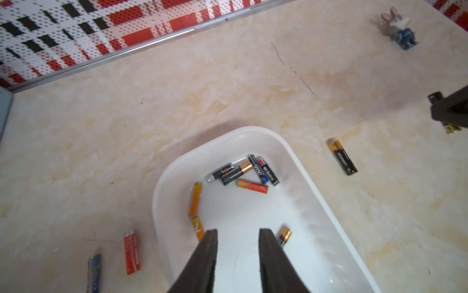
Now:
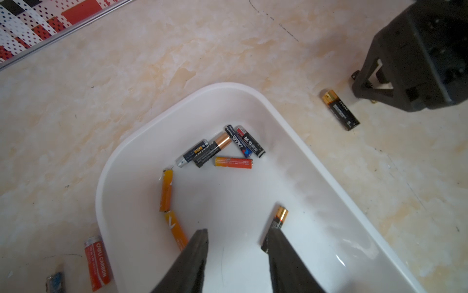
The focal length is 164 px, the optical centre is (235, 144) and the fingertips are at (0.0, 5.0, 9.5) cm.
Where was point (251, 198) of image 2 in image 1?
[264, 218]
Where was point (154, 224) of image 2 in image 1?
[183, 226]
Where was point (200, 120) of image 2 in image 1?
[231, 150]
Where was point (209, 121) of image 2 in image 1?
[237, 150]
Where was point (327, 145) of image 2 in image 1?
[329, 185]
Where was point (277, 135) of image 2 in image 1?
[291, 171]
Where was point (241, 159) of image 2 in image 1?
[259, 185]
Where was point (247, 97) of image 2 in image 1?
[272, 139]
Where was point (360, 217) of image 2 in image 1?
[350, 247]
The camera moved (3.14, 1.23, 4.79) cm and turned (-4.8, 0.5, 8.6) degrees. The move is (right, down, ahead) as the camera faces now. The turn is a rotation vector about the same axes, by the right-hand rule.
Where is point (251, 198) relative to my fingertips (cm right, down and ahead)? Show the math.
In image 1: (264, 218)
Lens distortion: small
With the camera's turn undone = (264, 218) rotated by (4.8, -0.5, -8.6) degrees = (271, 197)
Disparity in x = 271 - 251 = 20 px
Pixels from centre = 271 - 235 = 36 px
Depth = (focal length * move right - pixels from centre * move ahead) / disparity = (164 * 3.14 - 36 * 4.79) / 20 = (514.96 - 172.44) / 20 = 342.52 / 20 = 17.1 cm
Right of the camera ~ 1.7 cm
Down from the camera ~ 5.2 cm
From the fingertips = (right, down, depth) - fingertips = (1.7, 5.2, 17.1) - (0.0, 5.0, 9.5) = (1.7, 0.2, 7.6) cm
Between the fingers? no
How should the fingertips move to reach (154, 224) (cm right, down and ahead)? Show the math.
In image 1: (183, 226)
Lens distortion: small
With the camera's turn undone = (183, 226) rotated by (4.8, -0.5, -8.6) degrees = (195, 216)
Disparity in x = 195 - 154 = 41 px
Pixels from centre = 195 - 235 = -40 px
Depth = (focal length * move right - pixels from centre * move ahead) / disparity = (164 * 3.14 - (-40) * 4.79) / 41 = (514.96 - (-191.6)) / 41 = 706.56 / 41 = 17.2 cm
Right of the camera ~ -8.5 cm
Down from the camera ~ 7.8 cm
From the fingertips = (right, down, depth) - fingertips = (-8.5, 7.8, 17.2) - (0.0, 5.0, 9.5) = (-8.5, 2.8, 7.7) cm
Between the fingers? no
